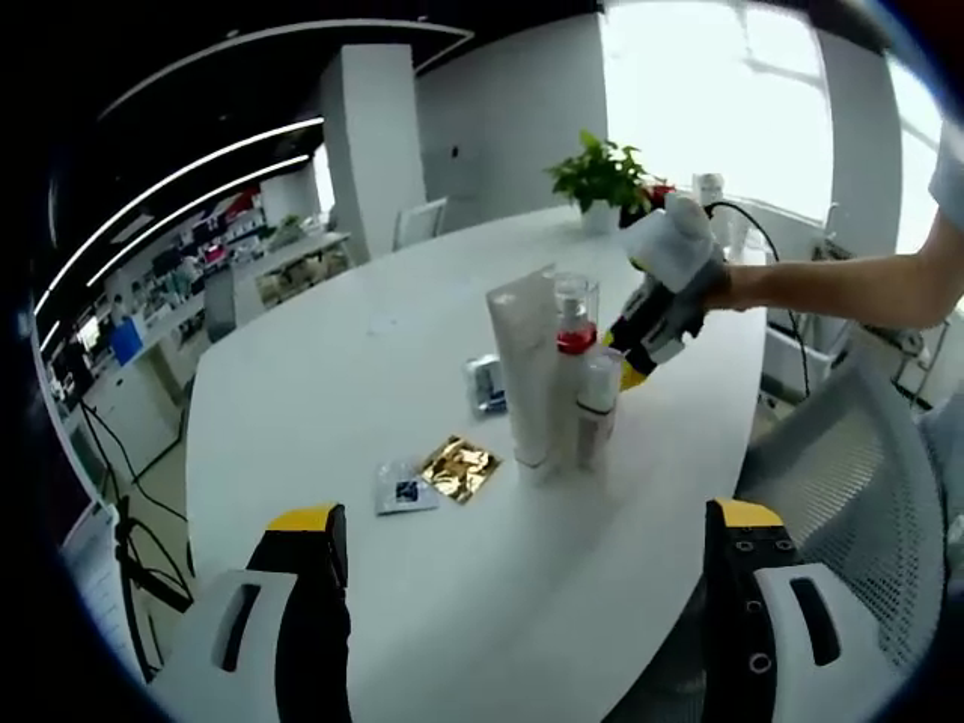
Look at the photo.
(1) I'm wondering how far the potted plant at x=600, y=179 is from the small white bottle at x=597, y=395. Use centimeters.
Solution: 95.0 centimeters
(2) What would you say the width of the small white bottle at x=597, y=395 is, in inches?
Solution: 1.1 inches
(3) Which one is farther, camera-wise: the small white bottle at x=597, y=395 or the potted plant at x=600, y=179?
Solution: the potted plant
